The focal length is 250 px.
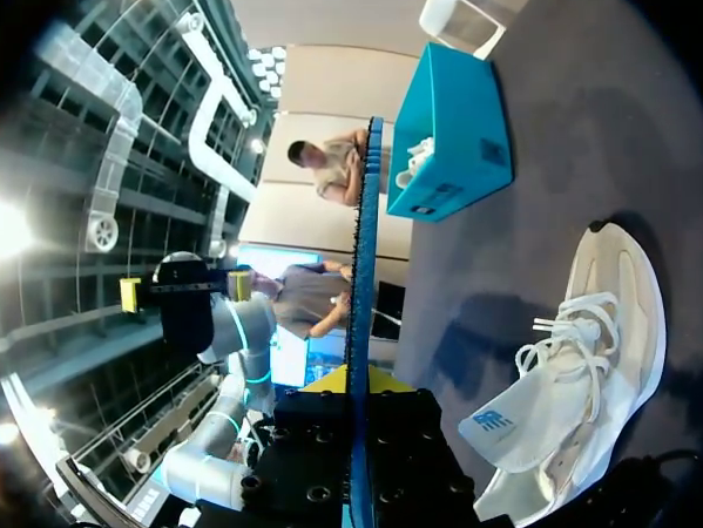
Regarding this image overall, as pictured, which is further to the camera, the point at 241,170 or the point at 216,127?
the point at 241,170

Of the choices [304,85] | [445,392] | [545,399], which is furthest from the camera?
[304,85]

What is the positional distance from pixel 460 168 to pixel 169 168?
5423 mm

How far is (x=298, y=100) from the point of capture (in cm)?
207.7

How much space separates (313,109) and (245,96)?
4126 millimetres

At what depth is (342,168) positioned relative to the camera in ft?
4.983

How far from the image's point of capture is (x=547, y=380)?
0.348ft

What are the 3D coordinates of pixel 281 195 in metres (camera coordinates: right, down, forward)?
(-0.625, -0.613, 2.078)

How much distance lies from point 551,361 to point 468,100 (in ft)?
1.301

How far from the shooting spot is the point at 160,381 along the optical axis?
3.885m

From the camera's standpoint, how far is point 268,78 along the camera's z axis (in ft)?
14.301

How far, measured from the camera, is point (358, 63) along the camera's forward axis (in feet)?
5.567

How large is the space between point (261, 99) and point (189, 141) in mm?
2547

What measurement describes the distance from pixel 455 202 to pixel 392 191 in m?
0.240

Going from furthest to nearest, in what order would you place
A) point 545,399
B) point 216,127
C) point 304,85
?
point 216,127 > point 304,85 > point 545,399

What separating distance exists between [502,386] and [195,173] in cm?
585.1

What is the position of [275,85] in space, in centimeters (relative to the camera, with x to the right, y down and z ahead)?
(-183.9, -429.4, 456.7)

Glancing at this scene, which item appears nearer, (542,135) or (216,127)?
(542,135)

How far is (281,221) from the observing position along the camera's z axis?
6.469ft

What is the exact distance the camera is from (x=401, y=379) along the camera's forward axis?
0.775 meters

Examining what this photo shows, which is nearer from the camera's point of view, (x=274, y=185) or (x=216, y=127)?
(x=274, y=185)

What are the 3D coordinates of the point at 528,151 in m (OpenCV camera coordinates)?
(0.259, -0.170, 0.268)

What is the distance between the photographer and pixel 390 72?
1759 millimetres
